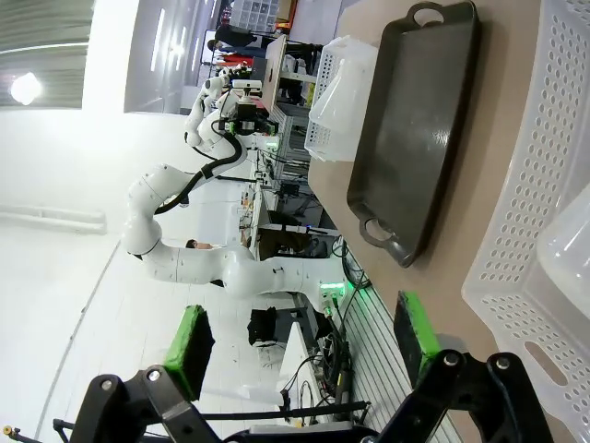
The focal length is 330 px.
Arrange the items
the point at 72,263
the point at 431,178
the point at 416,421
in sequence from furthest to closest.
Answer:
the point at 72,263, the point at 431,178, the point at 416,421

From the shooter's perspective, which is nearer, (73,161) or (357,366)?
(357,366)

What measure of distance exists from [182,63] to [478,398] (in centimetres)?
533.9

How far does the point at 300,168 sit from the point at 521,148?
2.99 m

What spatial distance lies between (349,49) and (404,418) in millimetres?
707

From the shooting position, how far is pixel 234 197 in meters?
3.96

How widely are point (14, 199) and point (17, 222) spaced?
0.32m

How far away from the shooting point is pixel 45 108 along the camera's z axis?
10.366 feet

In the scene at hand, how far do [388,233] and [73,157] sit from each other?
4.23 m

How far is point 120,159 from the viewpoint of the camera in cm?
366.2

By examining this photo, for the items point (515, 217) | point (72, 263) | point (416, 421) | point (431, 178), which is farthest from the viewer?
point (72, 263)

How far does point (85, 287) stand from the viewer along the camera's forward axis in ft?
10.31

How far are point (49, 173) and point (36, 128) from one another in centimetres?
62.4

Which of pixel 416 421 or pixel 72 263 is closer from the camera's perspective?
pixel 416 421

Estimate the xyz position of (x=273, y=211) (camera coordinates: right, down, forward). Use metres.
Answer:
(-0.218, -0.158, 3.196)

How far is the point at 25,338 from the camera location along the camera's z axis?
2.35 m

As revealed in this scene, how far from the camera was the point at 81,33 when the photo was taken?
2927 millimetres

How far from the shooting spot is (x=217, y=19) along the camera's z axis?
4.63 metres

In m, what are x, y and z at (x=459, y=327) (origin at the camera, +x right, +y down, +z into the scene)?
(0.200, 0.121, 0.364)

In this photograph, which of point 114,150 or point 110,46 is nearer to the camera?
point 110,46

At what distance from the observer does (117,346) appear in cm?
276.3

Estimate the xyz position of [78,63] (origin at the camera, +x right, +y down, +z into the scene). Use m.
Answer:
(-2.628, -1.995, 3.084)

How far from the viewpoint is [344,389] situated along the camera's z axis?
92.4 cm
